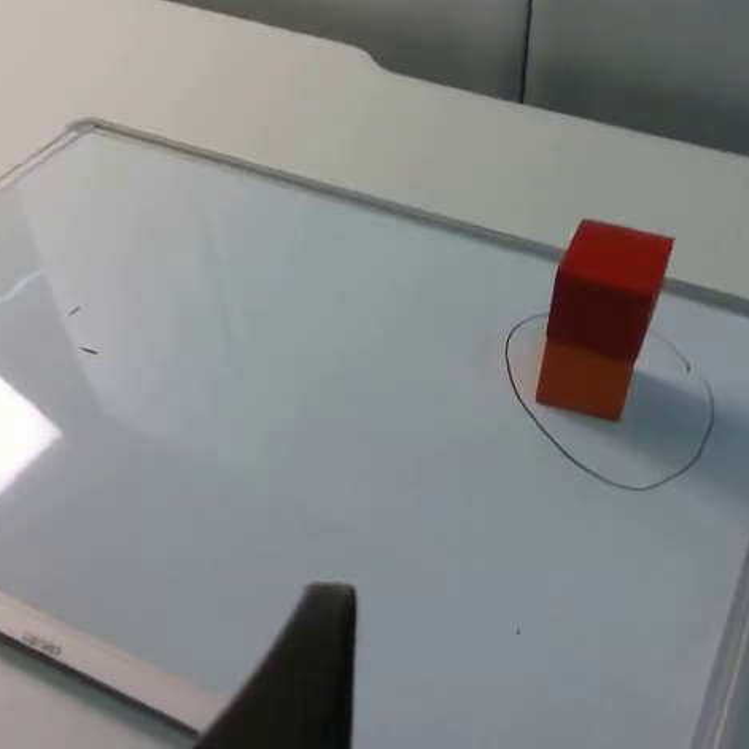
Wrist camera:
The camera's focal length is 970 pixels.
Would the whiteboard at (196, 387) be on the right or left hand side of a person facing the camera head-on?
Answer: right
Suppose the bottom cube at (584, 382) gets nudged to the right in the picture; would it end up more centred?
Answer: no
